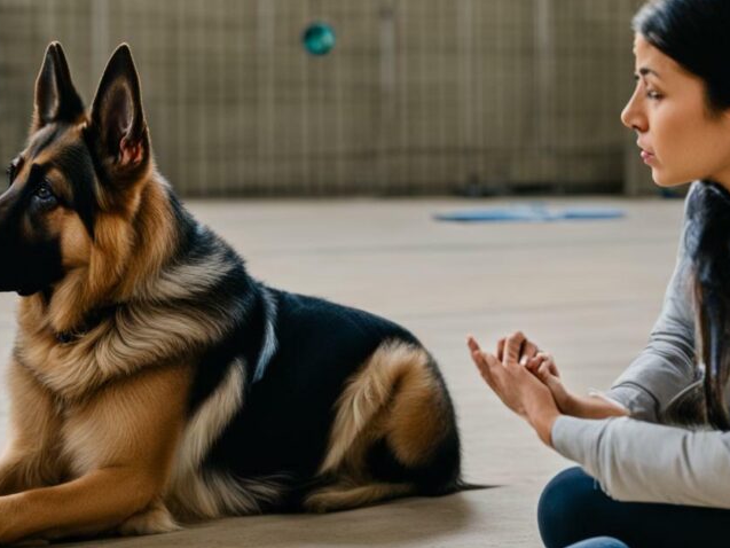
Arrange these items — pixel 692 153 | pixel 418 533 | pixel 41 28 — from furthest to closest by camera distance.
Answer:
1. pixel 41 28
2. pixel 418 533
3. pixel 692 153

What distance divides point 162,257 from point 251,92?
1121 cm

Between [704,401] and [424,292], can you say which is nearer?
[704,401]

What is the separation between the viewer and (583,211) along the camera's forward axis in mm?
12157

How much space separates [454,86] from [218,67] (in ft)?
8.42

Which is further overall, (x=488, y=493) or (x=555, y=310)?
(x=555, y=310)

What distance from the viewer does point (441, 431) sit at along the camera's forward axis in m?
3.28

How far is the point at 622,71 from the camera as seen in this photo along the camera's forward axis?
15414 millimetres

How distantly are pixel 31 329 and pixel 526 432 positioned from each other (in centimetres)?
158

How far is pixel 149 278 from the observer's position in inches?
118

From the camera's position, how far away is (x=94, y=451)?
287 cm

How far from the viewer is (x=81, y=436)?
2888 mm

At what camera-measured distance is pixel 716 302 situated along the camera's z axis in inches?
79.6

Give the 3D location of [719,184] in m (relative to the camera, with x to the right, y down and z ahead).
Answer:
(0.52, -0.13, 2.05)

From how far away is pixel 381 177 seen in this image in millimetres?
14584

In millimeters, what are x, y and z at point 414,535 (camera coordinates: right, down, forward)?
(103, 546, 2918)

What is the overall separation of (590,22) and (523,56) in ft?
2.84

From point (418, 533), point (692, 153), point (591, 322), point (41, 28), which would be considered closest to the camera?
point (692, 153)

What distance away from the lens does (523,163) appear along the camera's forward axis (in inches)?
596

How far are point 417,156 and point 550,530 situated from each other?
12456mm

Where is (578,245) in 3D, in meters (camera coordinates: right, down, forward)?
(1.45, -0.19, 9.48)

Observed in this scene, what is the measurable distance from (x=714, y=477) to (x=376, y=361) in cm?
143

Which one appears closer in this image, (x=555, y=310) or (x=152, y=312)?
(x=152, y=312)
